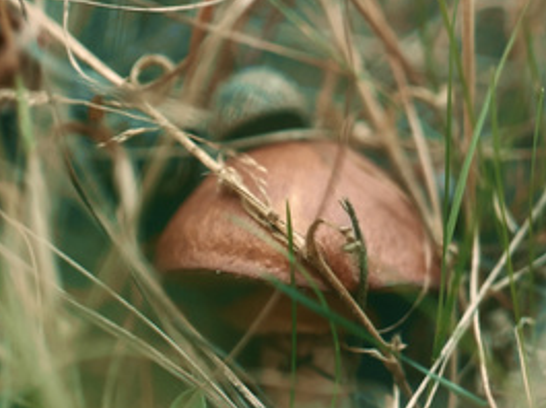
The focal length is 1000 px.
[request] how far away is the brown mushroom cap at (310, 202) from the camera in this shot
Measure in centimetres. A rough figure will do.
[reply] 24 centimeters.
